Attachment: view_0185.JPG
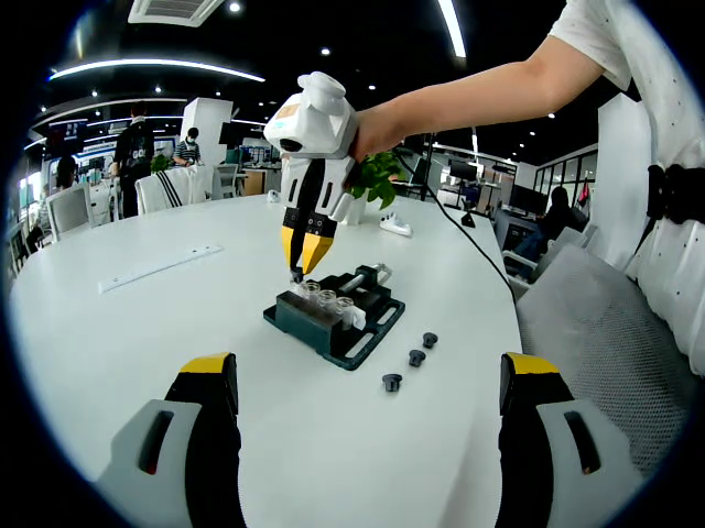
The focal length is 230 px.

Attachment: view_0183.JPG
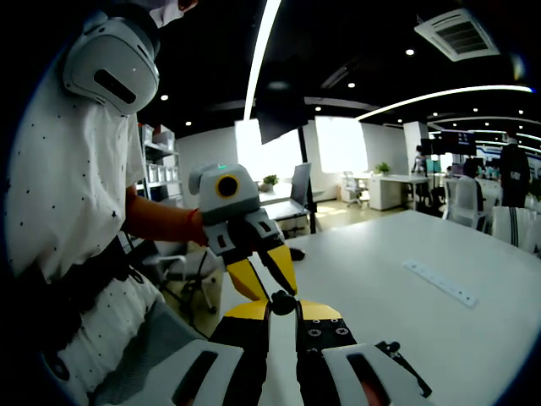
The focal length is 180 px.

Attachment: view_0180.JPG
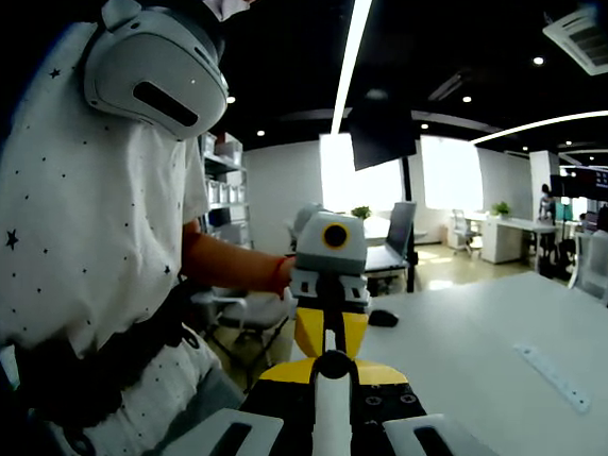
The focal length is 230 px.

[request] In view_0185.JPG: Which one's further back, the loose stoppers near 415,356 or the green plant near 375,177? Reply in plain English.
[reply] The green plant sits farther back.
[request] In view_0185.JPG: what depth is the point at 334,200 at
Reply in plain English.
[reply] It's 21.4 cm away.
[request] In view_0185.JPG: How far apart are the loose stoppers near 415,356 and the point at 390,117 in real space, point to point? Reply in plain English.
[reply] 26.6 cm or so.
